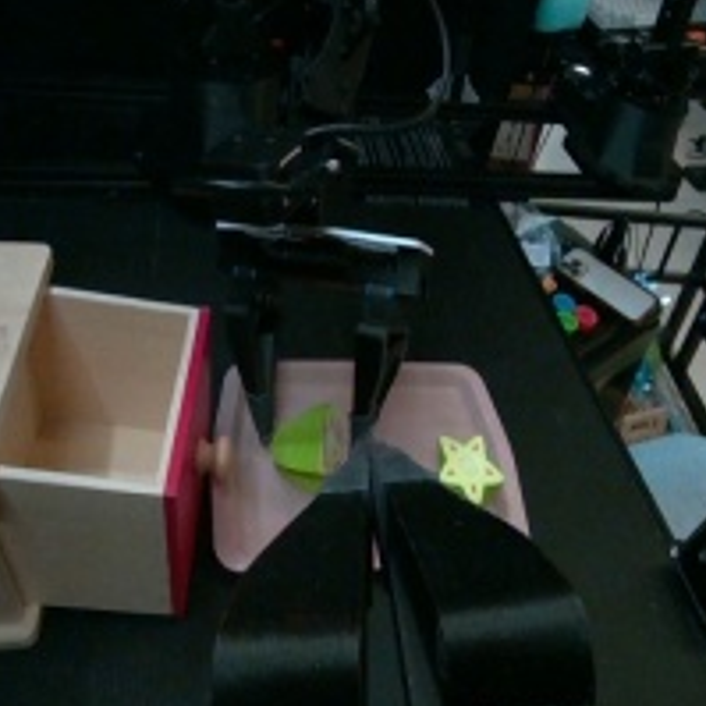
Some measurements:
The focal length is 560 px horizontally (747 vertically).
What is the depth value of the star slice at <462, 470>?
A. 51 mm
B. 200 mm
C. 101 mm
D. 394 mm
D. 394 mm
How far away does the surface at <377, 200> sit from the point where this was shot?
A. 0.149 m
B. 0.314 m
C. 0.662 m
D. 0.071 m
C. 0.662 m
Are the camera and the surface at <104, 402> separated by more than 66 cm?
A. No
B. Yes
A. No
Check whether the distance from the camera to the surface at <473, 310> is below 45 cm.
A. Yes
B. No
B. No
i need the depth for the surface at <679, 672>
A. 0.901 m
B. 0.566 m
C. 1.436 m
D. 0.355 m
D. 0.355 m
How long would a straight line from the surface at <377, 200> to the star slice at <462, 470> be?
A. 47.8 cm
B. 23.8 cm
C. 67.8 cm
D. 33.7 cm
D. 33.7 cm
